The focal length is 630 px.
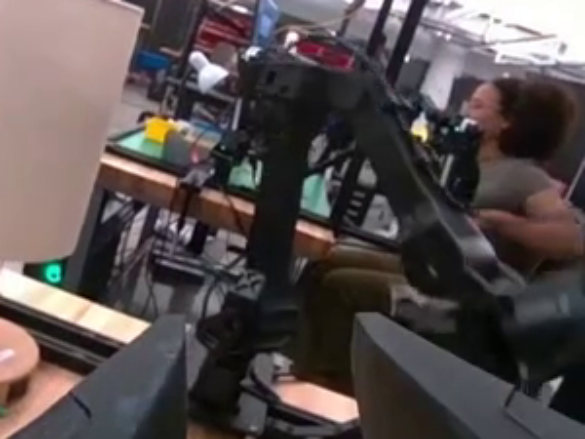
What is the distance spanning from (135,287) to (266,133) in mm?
2169

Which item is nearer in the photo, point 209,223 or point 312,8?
point 209,223

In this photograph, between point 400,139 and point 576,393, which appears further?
point 576,393

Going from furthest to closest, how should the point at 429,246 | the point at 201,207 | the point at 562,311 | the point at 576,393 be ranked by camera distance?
the point at 201,207
the point at 576,393
the point at 429,246
the point at 562,311

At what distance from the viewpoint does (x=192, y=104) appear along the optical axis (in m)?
2.745

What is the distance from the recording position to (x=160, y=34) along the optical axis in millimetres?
4545

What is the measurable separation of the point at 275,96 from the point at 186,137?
1.506m

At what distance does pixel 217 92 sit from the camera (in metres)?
2.609

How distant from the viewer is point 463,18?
4943 mm

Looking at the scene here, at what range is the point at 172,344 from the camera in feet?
0.296

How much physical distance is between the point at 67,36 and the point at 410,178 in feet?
1.032

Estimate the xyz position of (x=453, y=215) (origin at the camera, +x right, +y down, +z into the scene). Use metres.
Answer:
(0.135, -0.003, 0.561)

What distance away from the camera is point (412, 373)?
0.274 ft

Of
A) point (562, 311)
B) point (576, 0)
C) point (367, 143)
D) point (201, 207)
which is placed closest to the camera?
point (562, 311)

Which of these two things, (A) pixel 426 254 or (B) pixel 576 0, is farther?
(B) pixel 576 0

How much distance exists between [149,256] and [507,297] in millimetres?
2400

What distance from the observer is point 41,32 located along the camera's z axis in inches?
19.37

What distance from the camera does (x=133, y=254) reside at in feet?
8.924

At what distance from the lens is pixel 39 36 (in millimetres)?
493

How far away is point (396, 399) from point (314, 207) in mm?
1885

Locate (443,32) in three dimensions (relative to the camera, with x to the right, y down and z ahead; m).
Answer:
(1.124, -1.416, 4.977)

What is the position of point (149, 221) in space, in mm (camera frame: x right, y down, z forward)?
(-644, 8, 2775)

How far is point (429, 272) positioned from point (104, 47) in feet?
1.096
